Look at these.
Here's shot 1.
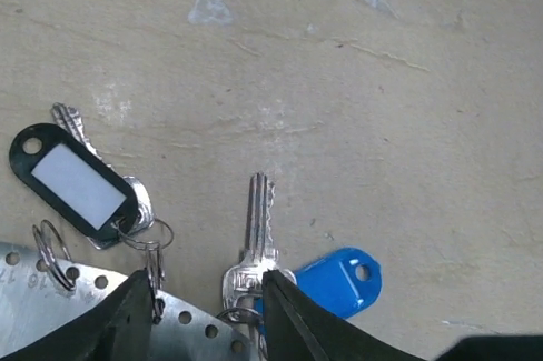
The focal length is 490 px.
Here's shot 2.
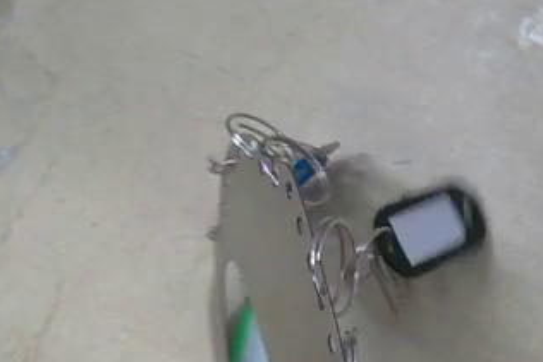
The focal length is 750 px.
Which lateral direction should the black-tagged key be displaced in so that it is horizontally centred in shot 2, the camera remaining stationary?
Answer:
Left.
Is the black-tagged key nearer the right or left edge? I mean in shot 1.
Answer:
Left.
